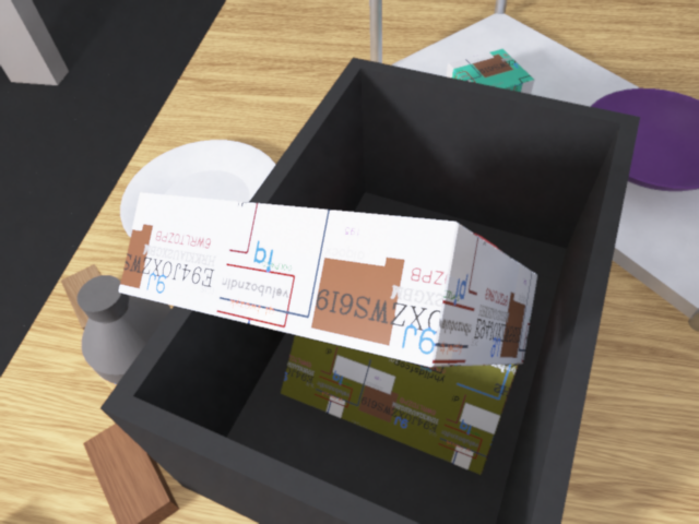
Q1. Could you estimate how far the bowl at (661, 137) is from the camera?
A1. 25.9 inches

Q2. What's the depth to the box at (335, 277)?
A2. 10.0 inches

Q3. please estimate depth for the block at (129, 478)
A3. 17.5 inches

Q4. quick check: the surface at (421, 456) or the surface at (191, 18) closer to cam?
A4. the surface at (421, 456)

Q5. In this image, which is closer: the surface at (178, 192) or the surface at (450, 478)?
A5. the surface at (450, 478)

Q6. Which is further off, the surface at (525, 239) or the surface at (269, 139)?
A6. the surface at (269, 139)

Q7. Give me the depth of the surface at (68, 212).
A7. 74.3 inches

